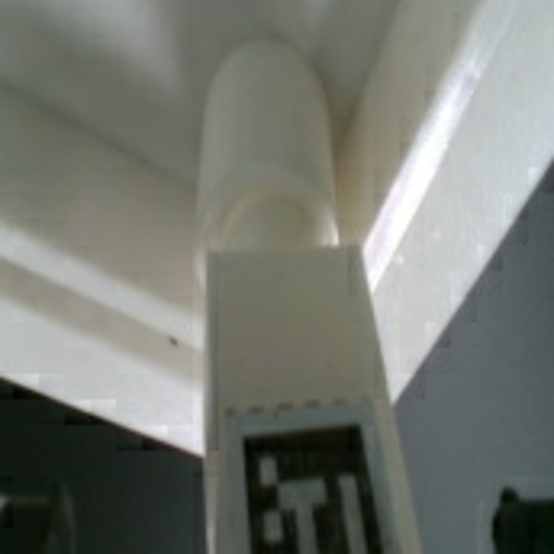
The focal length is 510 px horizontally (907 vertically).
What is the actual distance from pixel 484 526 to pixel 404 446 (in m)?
0.056

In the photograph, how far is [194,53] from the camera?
0.410ft

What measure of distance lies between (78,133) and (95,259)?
24 millimetres

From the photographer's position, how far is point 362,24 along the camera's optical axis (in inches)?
4.80

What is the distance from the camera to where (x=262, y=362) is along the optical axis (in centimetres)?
9.0

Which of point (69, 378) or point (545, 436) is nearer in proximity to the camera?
point (69, 378)

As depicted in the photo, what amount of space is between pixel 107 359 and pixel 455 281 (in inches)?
3.51

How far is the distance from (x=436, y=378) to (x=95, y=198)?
0.406ft

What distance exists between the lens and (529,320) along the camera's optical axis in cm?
17.3

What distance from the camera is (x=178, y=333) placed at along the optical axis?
0.130 metres

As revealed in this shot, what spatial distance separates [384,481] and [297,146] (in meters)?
0.045

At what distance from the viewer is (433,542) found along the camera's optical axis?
9.48 inches

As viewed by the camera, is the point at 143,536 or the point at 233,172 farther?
the point at 143,536

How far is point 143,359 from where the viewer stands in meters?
0.136

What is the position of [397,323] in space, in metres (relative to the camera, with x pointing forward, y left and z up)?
(0.128, -0.030, -0.007)

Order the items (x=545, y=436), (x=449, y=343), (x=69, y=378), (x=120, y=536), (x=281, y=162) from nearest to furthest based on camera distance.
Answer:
(x=281, y=162) → (x=69, y=378) → (x=449, y=343) → (x=545, y=436) → (x=120, y=536)

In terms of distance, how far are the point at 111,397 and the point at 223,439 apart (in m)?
0.071

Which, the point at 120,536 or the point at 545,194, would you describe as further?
the point at 120,536

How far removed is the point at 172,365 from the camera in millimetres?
139

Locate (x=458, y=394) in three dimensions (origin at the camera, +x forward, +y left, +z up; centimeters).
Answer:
(19.1, -6.6, -2.4)

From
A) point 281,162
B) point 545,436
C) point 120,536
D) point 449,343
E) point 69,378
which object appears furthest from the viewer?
point 120,536

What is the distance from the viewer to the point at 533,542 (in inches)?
3.04

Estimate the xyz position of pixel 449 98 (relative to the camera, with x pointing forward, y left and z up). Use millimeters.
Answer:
(99, -33, 19)
